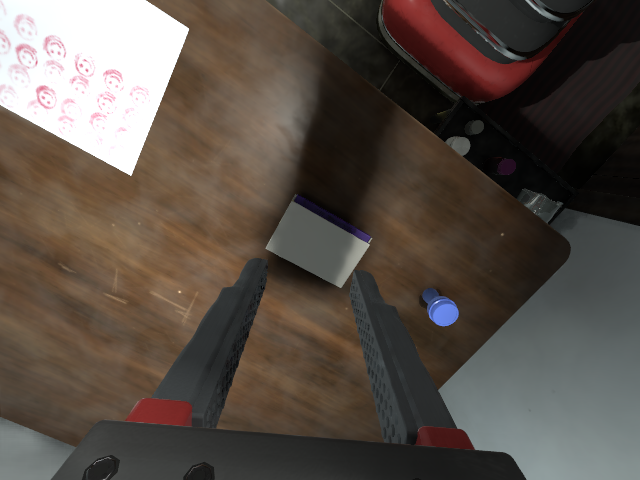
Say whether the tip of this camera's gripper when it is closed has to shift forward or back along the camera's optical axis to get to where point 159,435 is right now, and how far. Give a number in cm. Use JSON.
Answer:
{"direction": "back", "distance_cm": 11.5}

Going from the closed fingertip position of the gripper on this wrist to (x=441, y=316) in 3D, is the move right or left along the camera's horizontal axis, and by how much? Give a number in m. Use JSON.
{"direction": "right", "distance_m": 0.131}

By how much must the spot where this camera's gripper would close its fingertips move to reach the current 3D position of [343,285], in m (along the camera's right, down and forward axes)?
(0.033, 0.031, 0.166)

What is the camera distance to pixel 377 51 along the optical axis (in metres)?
0.913

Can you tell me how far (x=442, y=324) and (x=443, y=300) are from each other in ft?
0.083

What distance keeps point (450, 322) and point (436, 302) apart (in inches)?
1.01

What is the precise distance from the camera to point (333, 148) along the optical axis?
28.6cm

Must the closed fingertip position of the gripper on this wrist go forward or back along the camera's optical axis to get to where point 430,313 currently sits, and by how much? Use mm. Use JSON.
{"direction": "forward", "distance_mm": 134}

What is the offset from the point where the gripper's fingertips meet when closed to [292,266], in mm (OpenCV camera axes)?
(-25, 8, 158)

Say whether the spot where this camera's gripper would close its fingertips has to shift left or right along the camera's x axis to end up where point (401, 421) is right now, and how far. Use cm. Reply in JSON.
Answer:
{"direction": "right", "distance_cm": 2.7}

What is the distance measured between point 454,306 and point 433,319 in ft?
0.081

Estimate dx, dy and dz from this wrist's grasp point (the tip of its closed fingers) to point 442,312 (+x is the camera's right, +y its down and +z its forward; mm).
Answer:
(132, 53, 128)

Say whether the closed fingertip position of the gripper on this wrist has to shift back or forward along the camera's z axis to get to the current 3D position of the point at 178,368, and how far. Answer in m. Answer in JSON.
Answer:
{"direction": "back", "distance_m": 0.087}

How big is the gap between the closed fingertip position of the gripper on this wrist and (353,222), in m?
0.155

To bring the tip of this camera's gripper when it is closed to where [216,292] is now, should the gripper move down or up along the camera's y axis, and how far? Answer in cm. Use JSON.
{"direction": "down", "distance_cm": 3.9}

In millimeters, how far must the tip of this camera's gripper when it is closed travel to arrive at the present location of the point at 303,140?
168

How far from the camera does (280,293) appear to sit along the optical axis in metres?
0.334

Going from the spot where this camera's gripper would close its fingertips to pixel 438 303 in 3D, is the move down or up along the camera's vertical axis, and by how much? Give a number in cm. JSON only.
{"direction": "down", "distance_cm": 4.4}

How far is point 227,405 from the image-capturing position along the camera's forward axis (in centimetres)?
38.4

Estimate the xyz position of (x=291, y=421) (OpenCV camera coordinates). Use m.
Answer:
(-0.039, 0.250, 0.395)
